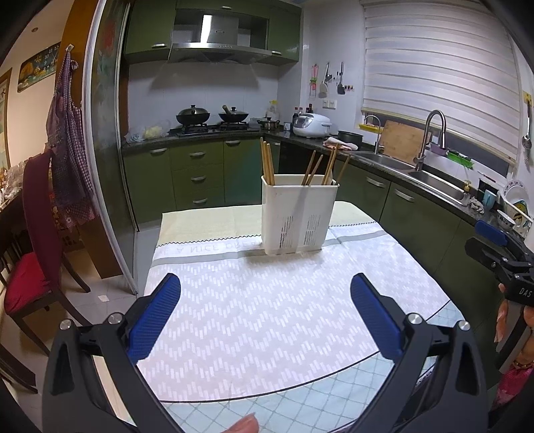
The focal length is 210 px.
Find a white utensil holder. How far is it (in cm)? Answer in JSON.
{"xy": [295, 212], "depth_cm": 38.2}
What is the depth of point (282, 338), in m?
0.26
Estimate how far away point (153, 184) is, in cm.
153.6
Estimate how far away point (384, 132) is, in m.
1.29
